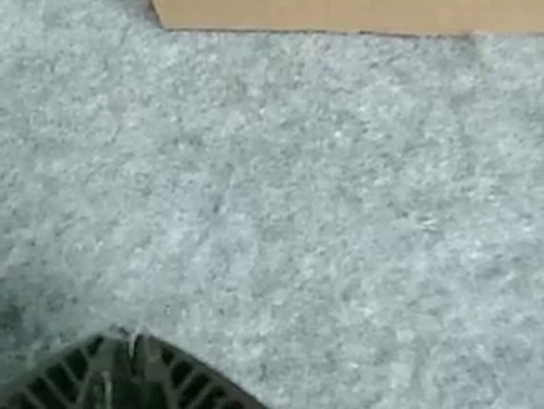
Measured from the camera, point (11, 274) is 20.1 cm away.
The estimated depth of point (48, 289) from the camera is 19.8 cm.
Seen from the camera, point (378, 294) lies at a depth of 18.9 cm.
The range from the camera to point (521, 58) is 21.0 cm.
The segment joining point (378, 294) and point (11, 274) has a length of 9.7 cm.
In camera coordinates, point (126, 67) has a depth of 22.4 cm.
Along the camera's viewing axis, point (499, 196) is 19.6 cm out.
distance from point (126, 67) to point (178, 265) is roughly 6.6 cm
